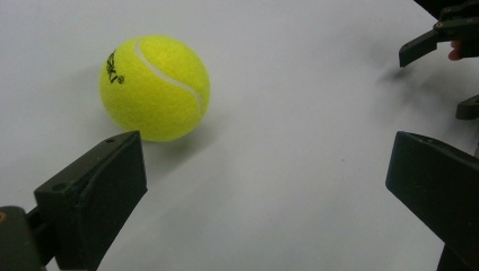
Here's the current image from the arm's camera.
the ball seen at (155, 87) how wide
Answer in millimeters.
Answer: 60 mm
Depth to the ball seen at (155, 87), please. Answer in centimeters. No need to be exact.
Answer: 13 cm
